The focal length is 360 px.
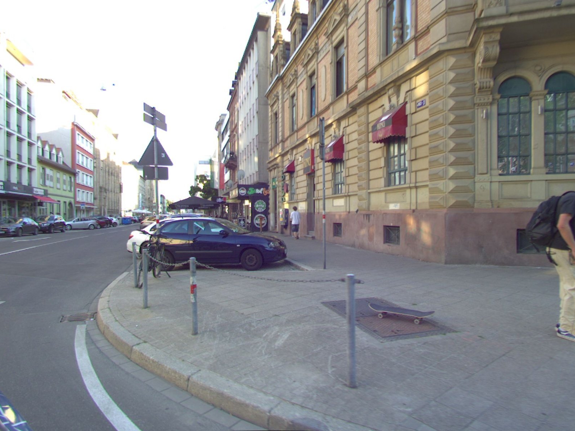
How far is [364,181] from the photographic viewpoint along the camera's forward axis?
12.6m

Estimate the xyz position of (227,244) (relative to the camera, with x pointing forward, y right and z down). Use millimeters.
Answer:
(9349, -1572, 746)

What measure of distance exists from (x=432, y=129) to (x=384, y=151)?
2420 millimetres

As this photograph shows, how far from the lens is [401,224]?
34.2ft

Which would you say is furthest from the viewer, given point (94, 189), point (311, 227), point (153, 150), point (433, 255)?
point (94, 189)

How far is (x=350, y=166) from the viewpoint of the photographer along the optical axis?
14.0 m

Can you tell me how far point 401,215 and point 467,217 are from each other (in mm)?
2076

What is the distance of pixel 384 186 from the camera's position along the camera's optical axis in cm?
1136

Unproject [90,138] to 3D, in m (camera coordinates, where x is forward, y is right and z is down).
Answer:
(63.31, -35.49, -13.47)

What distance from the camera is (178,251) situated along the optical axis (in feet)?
31.3

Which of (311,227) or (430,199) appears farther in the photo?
(311,227)

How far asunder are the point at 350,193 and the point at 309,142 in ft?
17.1

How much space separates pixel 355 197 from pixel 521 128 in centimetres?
612

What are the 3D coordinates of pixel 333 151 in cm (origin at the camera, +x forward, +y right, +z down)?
(1443, 183, -249)

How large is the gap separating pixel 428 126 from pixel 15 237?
29031mm

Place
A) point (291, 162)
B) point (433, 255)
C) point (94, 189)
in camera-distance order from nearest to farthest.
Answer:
1. point (433, 255)
2. point (291, 162)
3. point (94, 189)

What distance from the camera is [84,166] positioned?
200ft

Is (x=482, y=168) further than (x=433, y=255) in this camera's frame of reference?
No

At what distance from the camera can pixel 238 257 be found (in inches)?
369

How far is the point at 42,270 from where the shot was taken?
10.1 metres

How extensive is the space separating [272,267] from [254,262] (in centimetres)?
58

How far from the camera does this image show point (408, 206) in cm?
1027

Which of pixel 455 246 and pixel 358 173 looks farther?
pixel 358 173
